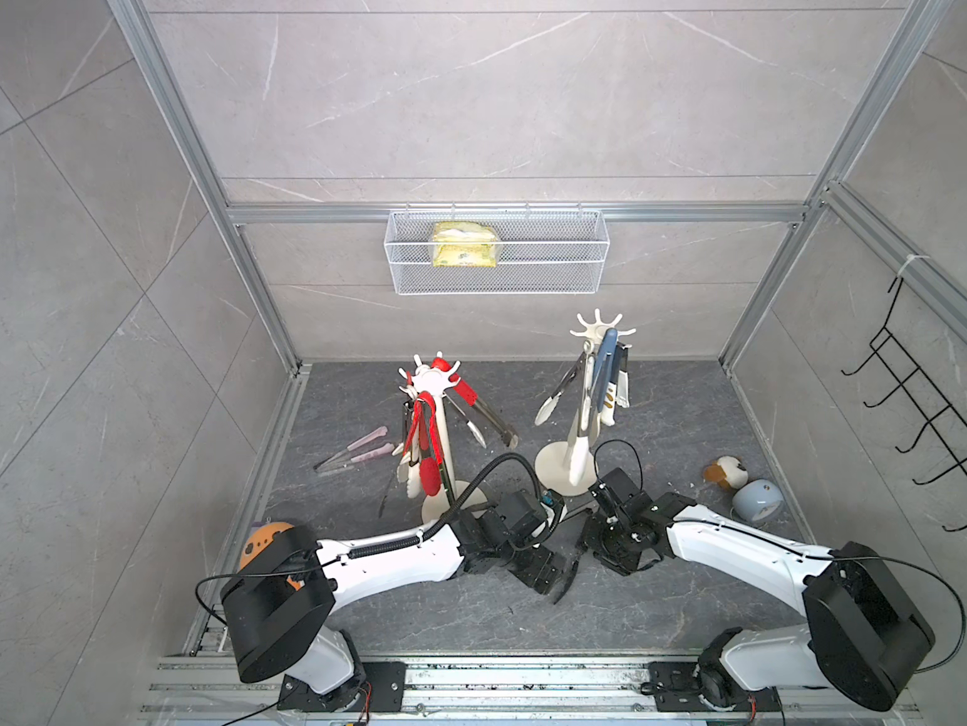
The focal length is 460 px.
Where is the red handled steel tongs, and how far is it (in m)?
(505, 434), 0.853 m
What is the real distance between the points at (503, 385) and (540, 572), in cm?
57.0
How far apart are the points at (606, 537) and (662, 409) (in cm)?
48.3
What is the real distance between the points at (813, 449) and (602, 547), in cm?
55.7
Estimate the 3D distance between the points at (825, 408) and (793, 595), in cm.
62.1
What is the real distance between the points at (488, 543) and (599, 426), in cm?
31.9
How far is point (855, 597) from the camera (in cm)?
48.4
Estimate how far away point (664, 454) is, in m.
1.053
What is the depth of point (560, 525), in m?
0.922
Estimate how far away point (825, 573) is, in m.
0.460
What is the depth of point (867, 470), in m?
0.830
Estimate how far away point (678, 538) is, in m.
0.595
